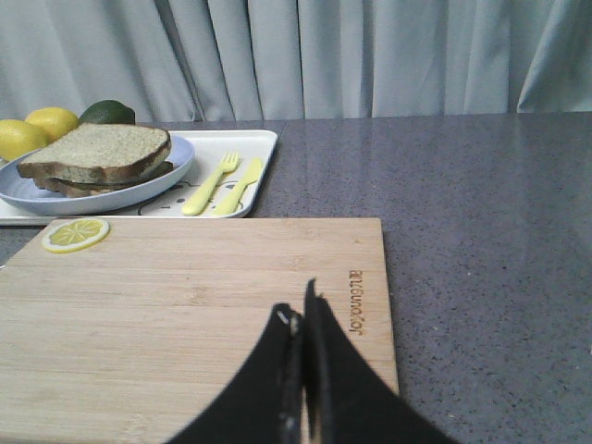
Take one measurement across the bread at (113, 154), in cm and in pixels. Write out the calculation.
Actual size: about 14.9 cm
Edge pixels: (36, 152), (167, 156)
Size in pixels = sqrt((167 - 36)^2 + (156 - 152)^2) = 131 px
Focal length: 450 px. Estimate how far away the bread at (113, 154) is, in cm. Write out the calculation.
Depth = focal length * actual size / size in pixels = 450 * 14.9 / 131 = 51.2 cm
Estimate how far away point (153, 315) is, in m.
0.33
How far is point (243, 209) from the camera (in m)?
0.47
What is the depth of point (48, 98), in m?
0.81
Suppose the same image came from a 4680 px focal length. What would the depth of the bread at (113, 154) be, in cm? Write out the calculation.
Depth = focal length * actual size / size in pixels = 4680 * 14.9 / 131 = 532.3 cm
